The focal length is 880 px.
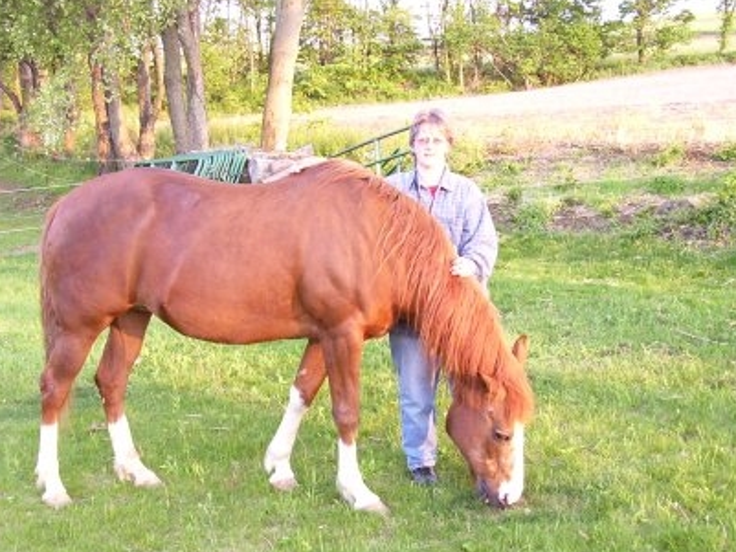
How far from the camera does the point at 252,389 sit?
6884 millimetres

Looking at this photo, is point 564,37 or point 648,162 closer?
point 648,162

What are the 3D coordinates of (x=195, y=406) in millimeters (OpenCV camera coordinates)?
(-1309, 988, 6645)

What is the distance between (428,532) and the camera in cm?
440

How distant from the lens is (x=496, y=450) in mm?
4489

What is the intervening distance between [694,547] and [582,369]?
9.35ft

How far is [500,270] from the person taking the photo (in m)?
10.5

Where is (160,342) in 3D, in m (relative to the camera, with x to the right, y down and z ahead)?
(-2.03, 0.64, 8.54)

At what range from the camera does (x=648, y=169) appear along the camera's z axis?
14360mm

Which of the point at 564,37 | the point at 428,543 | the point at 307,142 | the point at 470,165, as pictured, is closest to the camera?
the point at 428,543

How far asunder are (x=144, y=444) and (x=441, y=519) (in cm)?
228

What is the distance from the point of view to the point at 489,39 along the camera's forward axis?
43.2 metres

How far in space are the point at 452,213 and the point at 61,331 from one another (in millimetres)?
2358

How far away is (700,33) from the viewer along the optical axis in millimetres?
56147

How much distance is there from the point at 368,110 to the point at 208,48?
23.5 ft

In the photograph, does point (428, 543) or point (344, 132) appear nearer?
point (428, 543)

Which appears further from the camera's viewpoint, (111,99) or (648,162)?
(111,99)

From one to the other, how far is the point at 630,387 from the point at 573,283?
3.45m

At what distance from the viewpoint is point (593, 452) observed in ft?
17.1

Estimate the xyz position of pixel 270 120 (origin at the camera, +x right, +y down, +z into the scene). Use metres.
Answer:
(-1.53, -2.45, 13.84)

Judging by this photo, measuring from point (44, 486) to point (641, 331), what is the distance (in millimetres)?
5015

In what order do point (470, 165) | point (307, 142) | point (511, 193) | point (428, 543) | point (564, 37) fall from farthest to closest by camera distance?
point (564, 37) > point (307, 142) > point (470, 165) > point (511, 193) > point (428, 543)

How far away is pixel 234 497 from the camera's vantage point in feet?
16.1
